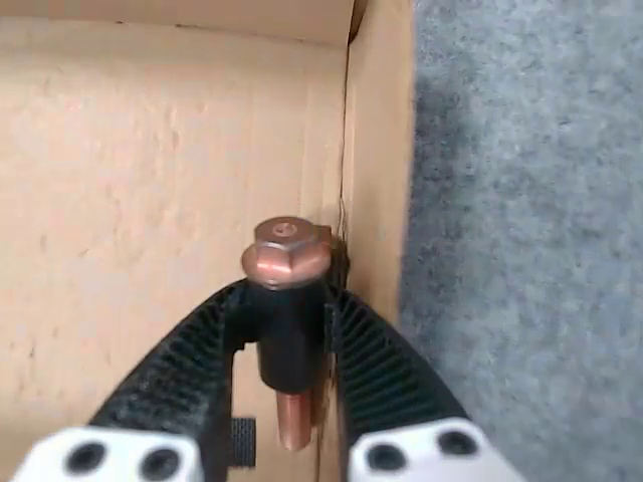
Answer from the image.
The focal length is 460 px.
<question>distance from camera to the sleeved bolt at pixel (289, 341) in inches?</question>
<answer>4.8 inches</answer>
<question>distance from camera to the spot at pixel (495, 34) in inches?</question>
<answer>6.6 inches</answer>
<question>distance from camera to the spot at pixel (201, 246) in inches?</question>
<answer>6.4 inches</answer>
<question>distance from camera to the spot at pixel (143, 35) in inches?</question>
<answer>6.6 inches</answer>
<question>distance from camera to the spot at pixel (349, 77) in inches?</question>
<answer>6.5 inches</answer>
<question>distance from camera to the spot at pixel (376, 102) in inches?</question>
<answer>5.6 inches</answer>
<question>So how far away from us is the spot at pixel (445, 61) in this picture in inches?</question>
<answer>6.6 inches</answer>
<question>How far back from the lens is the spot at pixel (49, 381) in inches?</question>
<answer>6.5 inches</answer>
